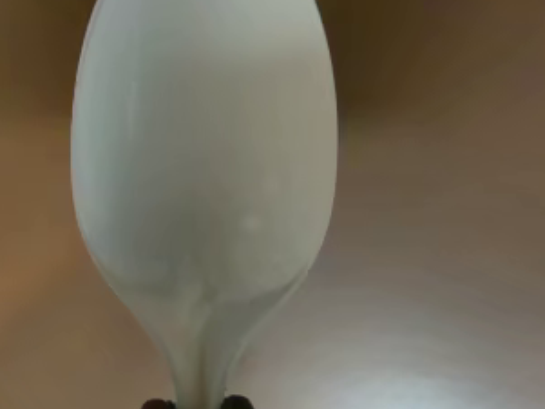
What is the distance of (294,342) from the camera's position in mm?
196

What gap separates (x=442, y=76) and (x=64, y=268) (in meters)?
0.140

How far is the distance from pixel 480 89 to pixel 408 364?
8.6 cm

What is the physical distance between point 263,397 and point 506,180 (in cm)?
10.2

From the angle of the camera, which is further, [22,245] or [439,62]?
[22,245]

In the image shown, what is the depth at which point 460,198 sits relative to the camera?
18.5cm

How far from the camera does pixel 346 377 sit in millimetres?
195

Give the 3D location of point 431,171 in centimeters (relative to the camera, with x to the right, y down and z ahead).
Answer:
(4.7, -1.0, 18.5)

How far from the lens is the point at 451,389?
0.191 m

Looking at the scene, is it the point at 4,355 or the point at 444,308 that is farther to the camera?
the point at 4,355

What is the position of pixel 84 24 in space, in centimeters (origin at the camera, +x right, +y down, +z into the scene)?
(-6.3, -6.1, 19.3)

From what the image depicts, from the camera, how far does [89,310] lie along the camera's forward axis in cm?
20.4

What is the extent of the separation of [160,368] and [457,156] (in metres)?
0.119

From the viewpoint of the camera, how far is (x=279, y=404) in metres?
0.199

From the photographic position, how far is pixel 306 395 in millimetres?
197

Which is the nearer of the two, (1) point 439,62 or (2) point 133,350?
(1) point 439,62

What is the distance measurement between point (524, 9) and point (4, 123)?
0.169 m

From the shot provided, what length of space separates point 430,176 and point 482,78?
3.1 cm

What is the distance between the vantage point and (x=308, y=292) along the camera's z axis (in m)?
0.193

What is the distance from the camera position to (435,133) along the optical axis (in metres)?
0.184

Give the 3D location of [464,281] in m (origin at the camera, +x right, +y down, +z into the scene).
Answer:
(0.057, 0.024, 0.187)
